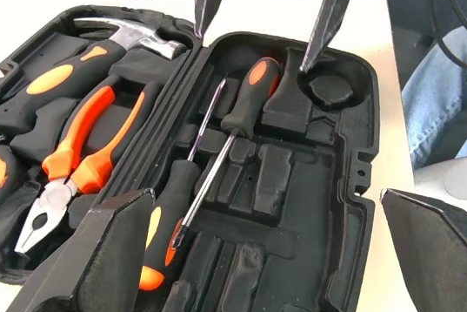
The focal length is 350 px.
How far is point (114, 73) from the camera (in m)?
0.275
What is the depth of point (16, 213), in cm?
20.5
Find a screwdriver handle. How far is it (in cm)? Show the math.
Position in the image: (260, 82)
Edge pixels: (240, 90), (265, 102)
Size in pixels = sqrt((265 - 240)**2 + (102 - 90)**2) = 28 px
Actual size ~ 2.1 cm
Distance from the camera = focal length * actual size / size in pixels = 350 * 2.1 / 28 = 26.2 cm
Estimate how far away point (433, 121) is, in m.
0.702
